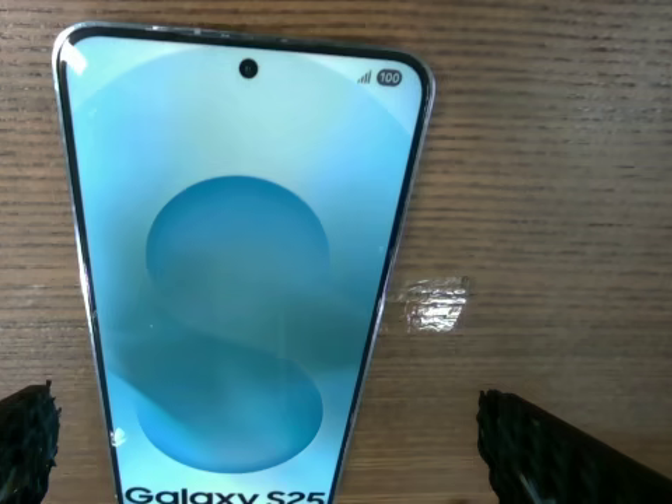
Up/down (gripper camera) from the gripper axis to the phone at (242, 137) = Up
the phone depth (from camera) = 9.1 cm
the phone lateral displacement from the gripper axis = Left by 0.6 cm
